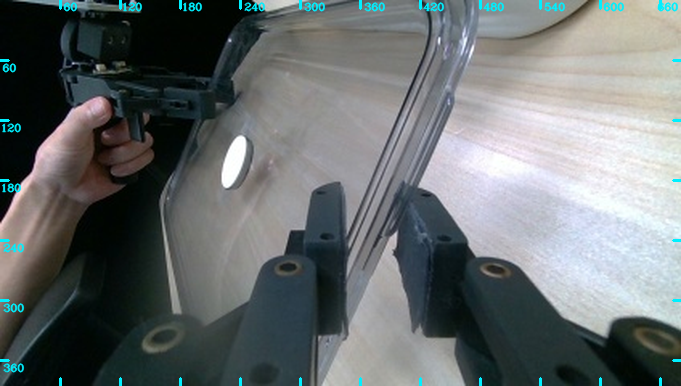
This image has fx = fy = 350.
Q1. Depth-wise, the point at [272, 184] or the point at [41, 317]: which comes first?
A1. point at [272, 184]

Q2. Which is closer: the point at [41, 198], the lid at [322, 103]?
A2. lid at [322, 103]

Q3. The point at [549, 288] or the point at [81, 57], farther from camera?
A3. point at [81, 57]

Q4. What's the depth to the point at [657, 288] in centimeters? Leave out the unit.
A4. 7.7

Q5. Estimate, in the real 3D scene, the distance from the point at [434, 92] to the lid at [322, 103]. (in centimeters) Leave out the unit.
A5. 13.6

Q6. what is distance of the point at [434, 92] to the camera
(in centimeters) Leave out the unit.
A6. 9.2

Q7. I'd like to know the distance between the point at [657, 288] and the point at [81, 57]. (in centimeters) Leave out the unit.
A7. 40.1

